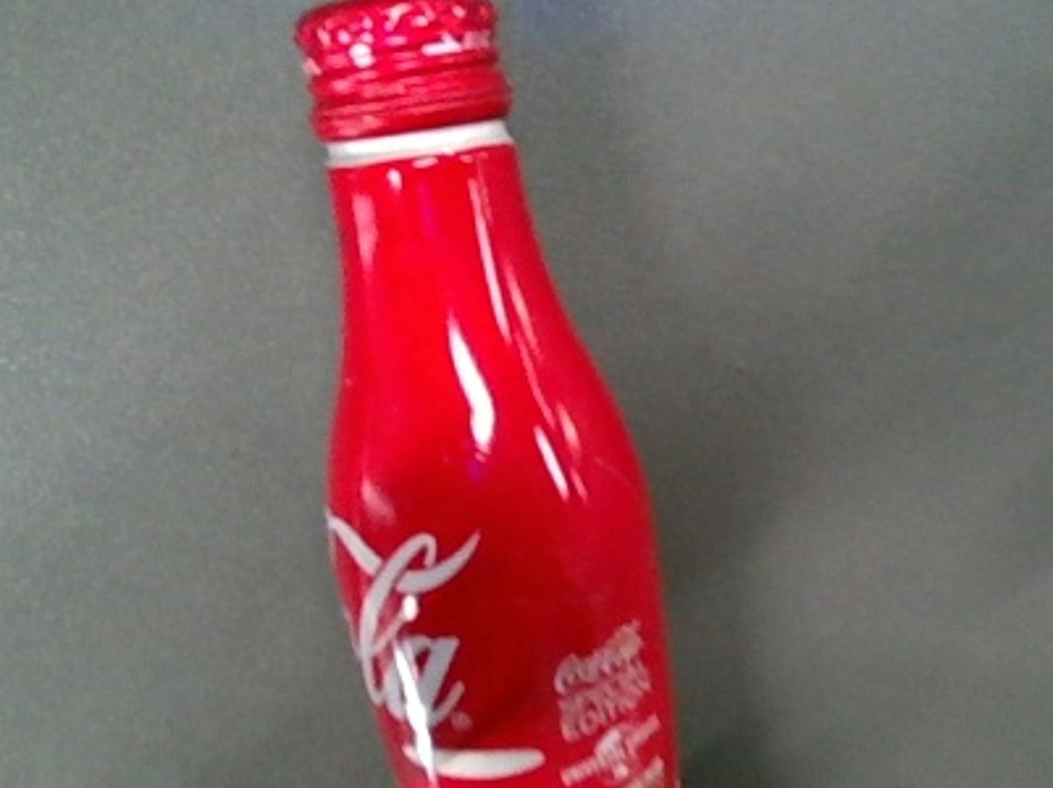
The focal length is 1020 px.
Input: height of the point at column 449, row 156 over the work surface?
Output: Its height is 48 millimetres.
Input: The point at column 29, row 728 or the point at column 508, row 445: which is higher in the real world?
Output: The point at column 508, row 445 is higher.
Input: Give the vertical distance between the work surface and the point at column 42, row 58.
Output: It's 0 millimetres up.
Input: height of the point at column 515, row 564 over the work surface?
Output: It's 59 millimetres up.
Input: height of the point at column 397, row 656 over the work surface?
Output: It's 58 millimetres up.
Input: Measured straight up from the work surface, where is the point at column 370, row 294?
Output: It's 50 millimetres up.
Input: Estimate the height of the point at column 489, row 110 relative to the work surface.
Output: Its height is 43 millimetres.
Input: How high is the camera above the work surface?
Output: It's 180 millimetres up.
